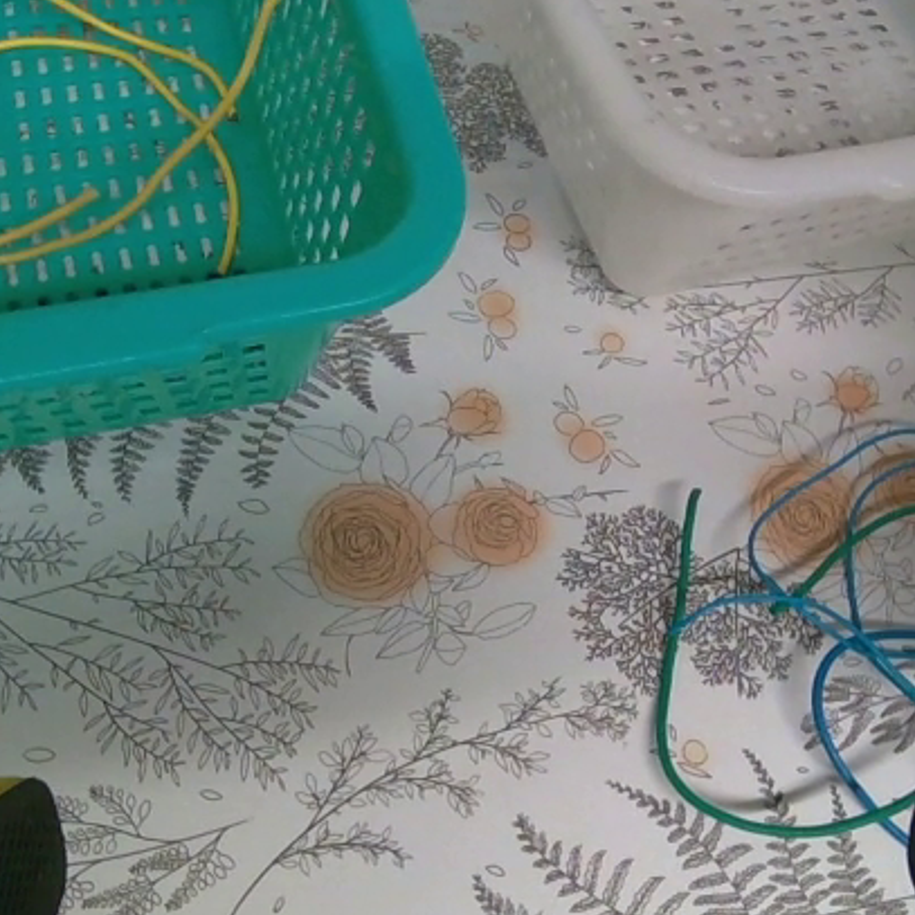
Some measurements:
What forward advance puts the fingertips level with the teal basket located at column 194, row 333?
Approximately 10.0 centimeters.
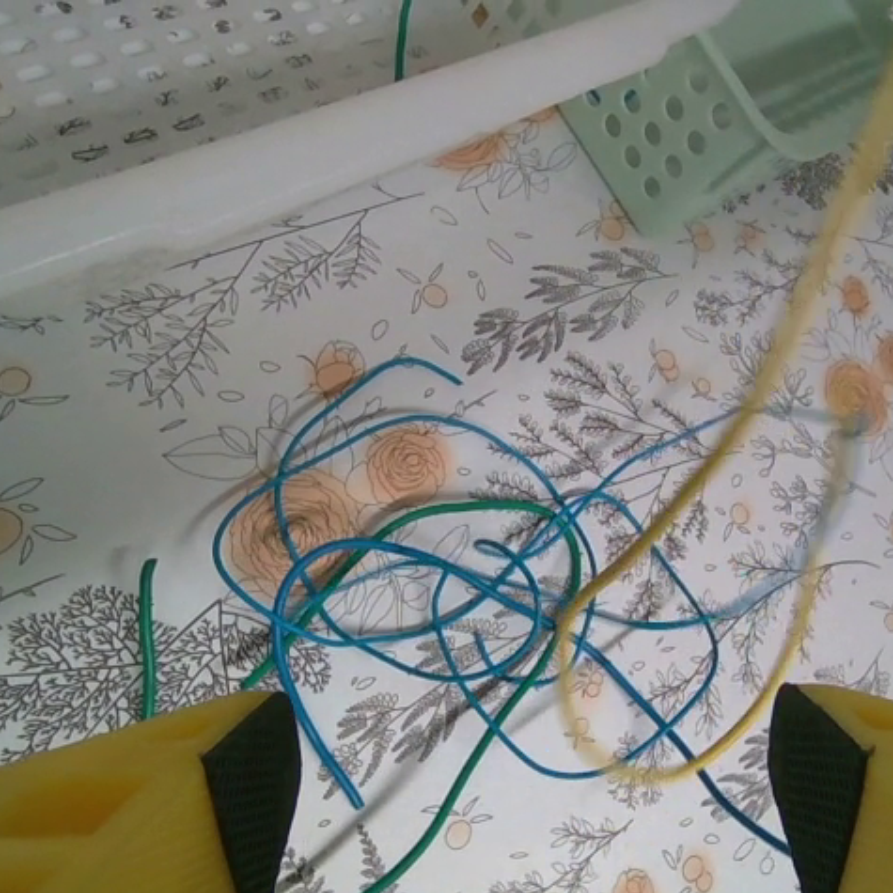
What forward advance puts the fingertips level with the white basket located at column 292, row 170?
Approximately 7.9 centimeters.
